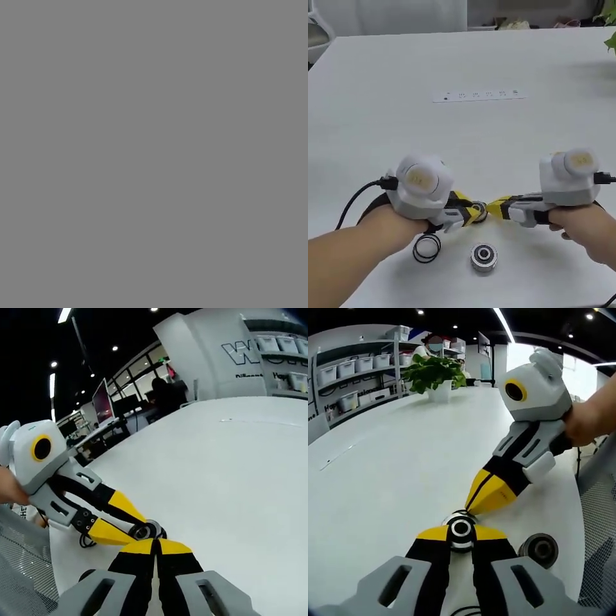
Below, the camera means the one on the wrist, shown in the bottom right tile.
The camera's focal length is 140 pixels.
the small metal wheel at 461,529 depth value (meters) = 0.12
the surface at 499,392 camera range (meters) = 1.09
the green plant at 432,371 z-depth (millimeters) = 580
